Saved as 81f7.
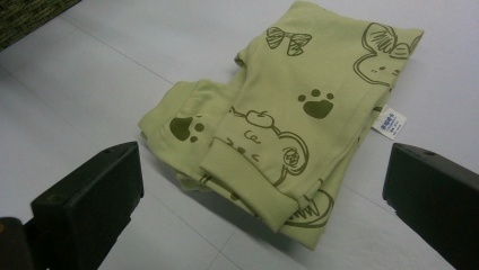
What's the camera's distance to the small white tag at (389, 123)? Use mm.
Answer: Roughly 208 millimeters.
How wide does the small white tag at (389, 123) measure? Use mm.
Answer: Around 20 millimeters across.
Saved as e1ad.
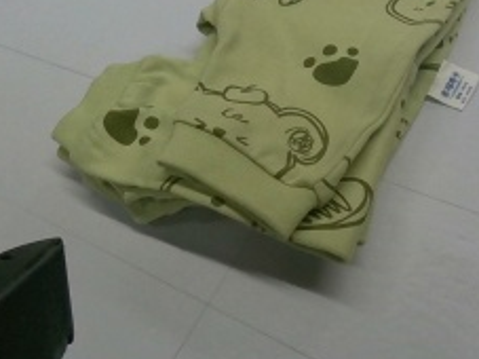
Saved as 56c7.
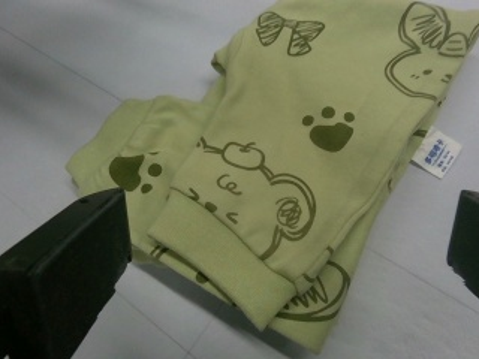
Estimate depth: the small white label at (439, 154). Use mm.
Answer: I'd estimate 189 millimeters.
